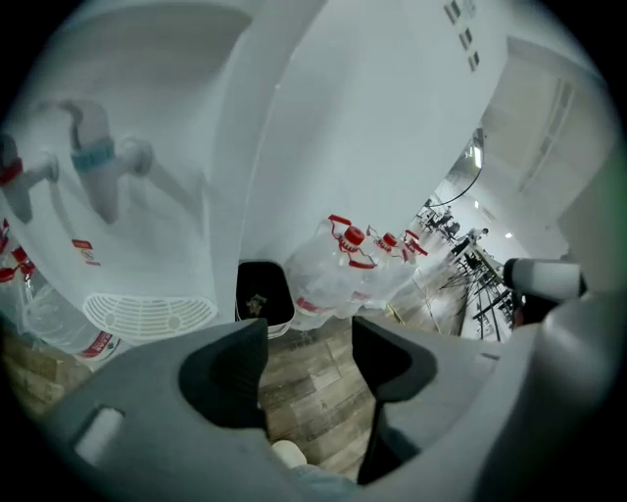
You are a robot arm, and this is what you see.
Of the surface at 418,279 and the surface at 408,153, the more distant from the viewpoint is the surface at 418,279.
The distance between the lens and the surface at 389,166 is forty-eight centimetres.
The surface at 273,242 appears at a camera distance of fifty-three centimetres.
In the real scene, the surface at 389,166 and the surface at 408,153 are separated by eleven centimetres, point to point.
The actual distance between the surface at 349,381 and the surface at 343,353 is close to fourteen centimetres.
